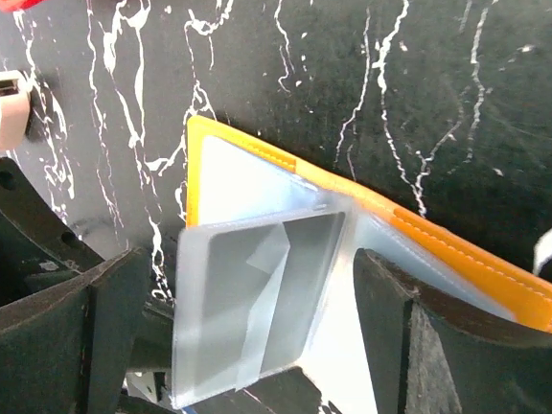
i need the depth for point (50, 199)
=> Approximately 347 mm
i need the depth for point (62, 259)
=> Approximately 156 mm
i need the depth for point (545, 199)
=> Approximately 116 mm
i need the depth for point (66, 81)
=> Approximately 262 mm
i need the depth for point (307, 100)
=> Approximately 154 mm
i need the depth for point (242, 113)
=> Approximately 176 mm
